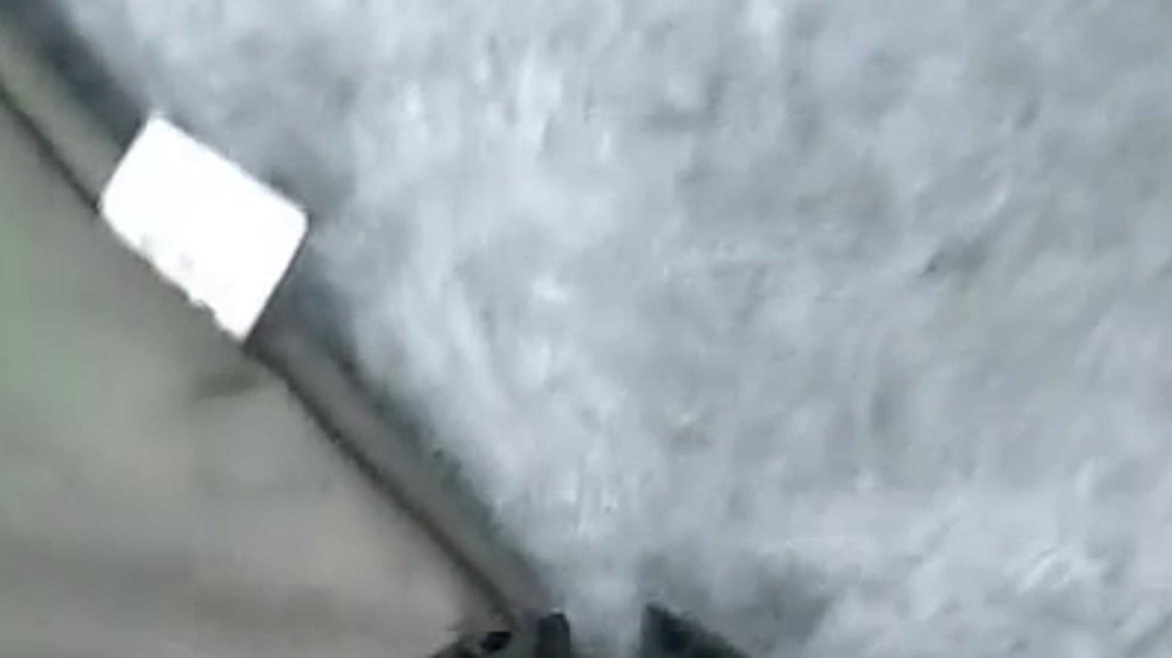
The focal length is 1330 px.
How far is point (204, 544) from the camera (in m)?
0.13
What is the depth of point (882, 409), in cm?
12.8
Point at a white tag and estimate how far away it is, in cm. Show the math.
Location: (201, 227)
Edge pixels: (165, 277), (237, 166)
Apparent size = √((237 − 165)² + (277 − 166)²) = 132 px
True size ≈ 1.2 cm
Depth = focal length × true size ÷ apparent size = 1330 × 1.2 ÷ 132 = 12.1 cm
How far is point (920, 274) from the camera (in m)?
0.12
